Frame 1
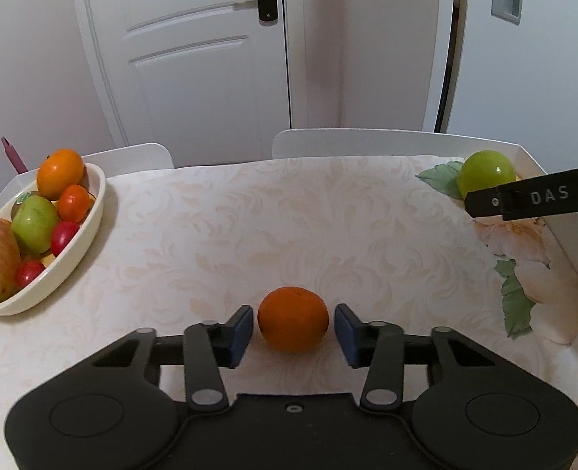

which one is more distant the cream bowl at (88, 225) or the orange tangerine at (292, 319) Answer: The cream bowl
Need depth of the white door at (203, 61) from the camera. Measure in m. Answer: 0.933 m
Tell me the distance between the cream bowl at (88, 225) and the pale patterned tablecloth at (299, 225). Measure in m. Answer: 0.167 m
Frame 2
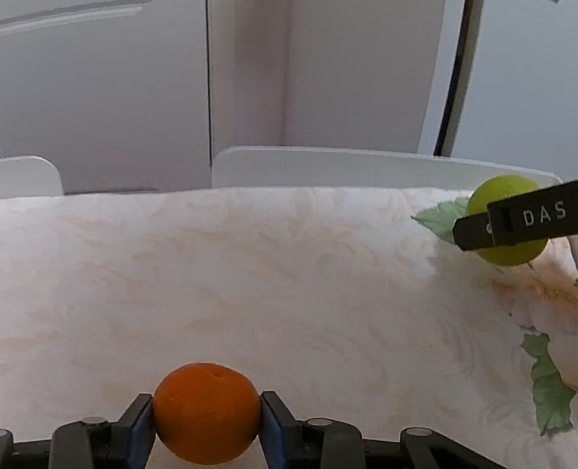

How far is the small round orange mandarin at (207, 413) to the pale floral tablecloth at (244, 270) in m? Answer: 0.130 m
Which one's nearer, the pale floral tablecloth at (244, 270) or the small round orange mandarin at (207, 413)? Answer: The small round orange mandarin
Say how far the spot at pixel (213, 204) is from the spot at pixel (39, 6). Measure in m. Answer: 0.974 m
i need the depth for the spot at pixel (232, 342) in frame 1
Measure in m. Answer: 0.105 m
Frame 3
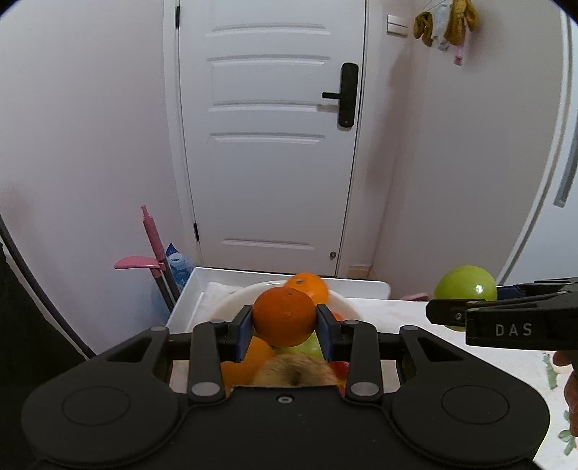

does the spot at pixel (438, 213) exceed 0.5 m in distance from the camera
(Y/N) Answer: Y
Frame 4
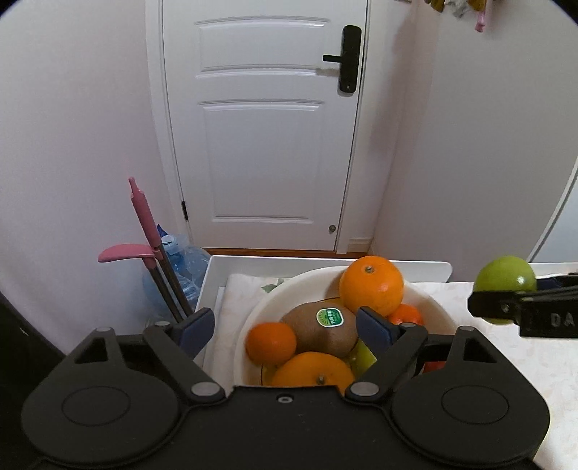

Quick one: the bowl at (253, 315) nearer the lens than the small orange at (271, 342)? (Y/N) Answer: N
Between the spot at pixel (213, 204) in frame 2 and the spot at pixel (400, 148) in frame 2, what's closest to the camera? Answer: The spot at pixel (213, 204) in frame 2
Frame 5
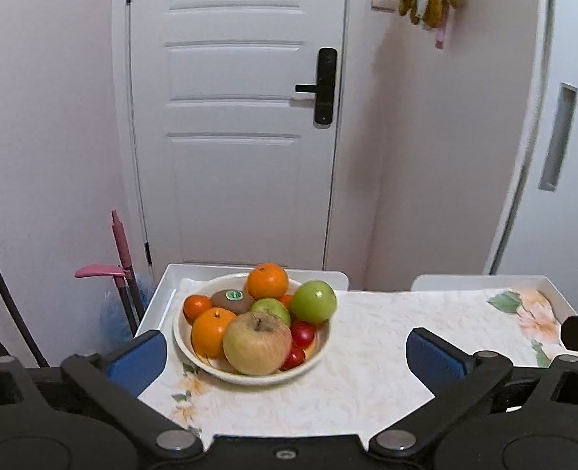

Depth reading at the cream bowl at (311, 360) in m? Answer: 0.394 m
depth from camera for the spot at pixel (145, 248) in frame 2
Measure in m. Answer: 0.252 m
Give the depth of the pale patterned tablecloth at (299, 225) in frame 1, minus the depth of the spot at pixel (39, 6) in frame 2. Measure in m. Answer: -0.665 m
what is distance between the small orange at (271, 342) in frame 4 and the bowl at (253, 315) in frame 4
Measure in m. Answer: 0.040 m
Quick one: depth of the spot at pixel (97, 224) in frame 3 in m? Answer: 0.669 m
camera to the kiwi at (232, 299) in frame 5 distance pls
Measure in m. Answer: 0.466 m
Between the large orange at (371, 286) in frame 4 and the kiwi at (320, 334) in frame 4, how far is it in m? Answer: 0.056 m
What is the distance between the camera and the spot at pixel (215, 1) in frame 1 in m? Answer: 0.764 m
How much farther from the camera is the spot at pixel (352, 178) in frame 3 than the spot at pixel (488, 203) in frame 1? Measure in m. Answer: 0.976 m
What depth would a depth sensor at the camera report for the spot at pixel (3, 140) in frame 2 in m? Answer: 1.078 m
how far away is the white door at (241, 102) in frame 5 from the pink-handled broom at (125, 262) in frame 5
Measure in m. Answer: 0.800 m
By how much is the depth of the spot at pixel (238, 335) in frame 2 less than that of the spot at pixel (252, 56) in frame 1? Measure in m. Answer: 0.712 m
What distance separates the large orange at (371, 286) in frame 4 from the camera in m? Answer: 0.206 m
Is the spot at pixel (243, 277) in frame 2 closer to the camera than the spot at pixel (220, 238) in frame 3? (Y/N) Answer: Y
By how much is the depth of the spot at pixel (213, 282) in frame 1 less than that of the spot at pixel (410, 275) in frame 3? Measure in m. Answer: 0.698 m
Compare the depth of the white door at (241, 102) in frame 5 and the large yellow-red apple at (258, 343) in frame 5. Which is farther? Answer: The white door
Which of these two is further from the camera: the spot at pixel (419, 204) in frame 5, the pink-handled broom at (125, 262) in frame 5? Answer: The spot at pixel (419, 204) in frame 5
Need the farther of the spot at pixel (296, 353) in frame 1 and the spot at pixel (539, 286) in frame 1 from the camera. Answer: The spot at pixel (539, 286) in frame 1
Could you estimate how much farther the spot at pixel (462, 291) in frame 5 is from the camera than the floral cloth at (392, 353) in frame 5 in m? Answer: 0.107 m
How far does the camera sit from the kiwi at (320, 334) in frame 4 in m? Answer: 0.197 m
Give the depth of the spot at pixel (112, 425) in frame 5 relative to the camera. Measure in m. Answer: 0.064 m
